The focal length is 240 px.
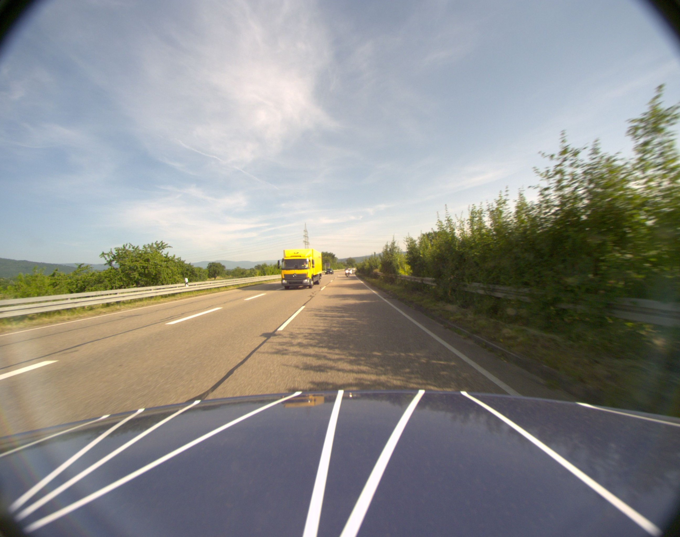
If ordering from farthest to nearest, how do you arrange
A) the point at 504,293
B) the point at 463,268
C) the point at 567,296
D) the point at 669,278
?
the point at 463,268
the point at 504,293
the point at 567,296
the point at 669,278

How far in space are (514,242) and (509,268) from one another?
1.15 meters

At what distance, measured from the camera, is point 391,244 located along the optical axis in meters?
19.1

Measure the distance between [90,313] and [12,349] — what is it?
5203 mm

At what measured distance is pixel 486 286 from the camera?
5.84 m

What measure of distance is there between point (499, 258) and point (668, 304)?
358 centimetres

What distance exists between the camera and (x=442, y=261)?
853 centimetres

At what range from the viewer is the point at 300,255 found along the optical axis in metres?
19.1

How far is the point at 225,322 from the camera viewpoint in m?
8.23

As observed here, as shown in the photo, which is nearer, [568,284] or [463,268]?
[568,284]

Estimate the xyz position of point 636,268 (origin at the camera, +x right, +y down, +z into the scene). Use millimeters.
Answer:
(4018, -42, 3250)

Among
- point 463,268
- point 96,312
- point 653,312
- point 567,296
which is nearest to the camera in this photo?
point 653,312

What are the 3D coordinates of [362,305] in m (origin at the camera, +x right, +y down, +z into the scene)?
(0.93, 1.53, 10.71)

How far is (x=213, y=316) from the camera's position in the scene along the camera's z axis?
925 centimetres

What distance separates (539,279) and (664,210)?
1.68 metres

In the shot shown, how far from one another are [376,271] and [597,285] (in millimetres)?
23760

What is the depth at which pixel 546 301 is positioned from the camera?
422cm

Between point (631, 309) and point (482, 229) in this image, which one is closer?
point (631, 309)

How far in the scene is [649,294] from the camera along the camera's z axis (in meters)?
2.97

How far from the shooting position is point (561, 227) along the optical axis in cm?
373

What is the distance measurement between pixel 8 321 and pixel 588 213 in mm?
14474

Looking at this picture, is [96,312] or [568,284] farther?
[96,312]

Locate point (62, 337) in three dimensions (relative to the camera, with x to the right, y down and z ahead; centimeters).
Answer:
(-794, 189, 680)
